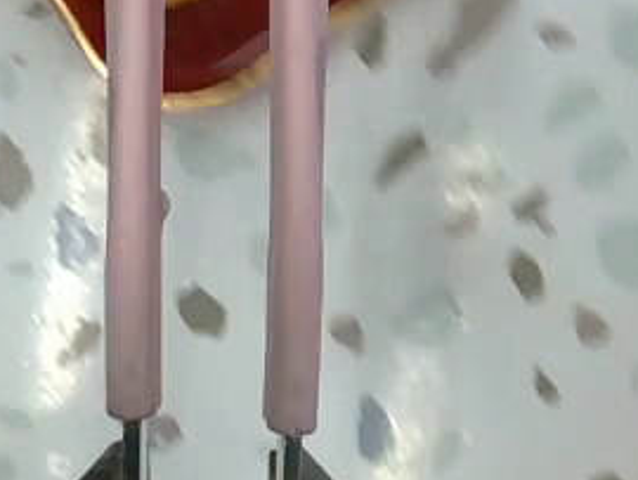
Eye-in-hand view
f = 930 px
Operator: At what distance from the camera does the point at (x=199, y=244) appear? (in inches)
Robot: Depth: 10 in.
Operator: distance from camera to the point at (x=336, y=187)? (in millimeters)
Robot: Approximately 261 mm.
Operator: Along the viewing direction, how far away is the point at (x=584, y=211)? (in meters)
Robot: The camera is 0.26 m from the point at (x=584, y=211).
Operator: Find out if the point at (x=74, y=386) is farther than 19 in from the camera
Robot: no
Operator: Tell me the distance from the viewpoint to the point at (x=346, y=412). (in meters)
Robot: It's about 0.27 m away.
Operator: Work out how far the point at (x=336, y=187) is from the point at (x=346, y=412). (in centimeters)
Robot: About 6 cm.
